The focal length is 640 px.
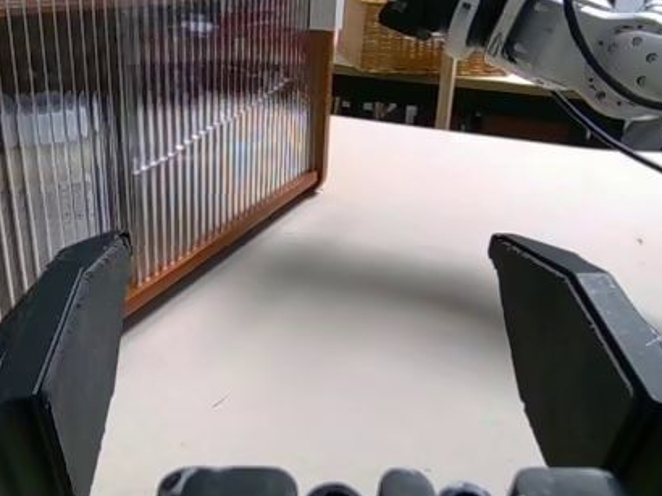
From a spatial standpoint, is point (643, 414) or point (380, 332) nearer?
point (643, 414)

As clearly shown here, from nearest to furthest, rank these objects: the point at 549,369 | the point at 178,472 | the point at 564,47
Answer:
the point at 178,472
the point at 549,369
the point at 564,47

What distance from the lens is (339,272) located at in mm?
396

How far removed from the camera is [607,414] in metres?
0.077

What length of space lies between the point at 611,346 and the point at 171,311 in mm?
290

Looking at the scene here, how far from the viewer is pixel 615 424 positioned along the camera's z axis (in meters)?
0.076

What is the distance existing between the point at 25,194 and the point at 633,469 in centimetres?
24.9

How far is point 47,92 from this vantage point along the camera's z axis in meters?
0.256

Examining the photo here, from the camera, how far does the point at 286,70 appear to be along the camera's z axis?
0.437m

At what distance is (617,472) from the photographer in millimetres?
77

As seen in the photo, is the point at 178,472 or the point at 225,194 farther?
the point at 225,194

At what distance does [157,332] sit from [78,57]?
0.463 ft

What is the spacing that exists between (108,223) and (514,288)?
0.248m

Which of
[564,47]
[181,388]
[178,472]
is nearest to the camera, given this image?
[178,472]

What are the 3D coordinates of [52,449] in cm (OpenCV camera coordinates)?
(-3.1, 2.3, 6.9)

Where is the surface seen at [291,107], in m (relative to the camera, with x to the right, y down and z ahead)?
(-0.029, -0.102, 0.455)

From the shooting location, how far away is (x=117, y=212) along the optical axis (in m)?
0.312

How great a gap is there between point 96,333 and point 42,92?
206mm

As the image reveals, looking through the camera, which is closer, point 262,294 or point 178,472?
point 178,472

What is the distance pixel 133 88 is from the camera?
0.302 m

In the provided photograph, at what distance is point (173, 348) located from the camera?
1.022 feet

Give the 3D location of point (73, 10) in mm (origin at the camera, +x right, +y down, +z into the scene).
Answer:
(-111, -103, 259)

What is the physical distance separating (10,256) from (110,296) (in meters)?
0.193
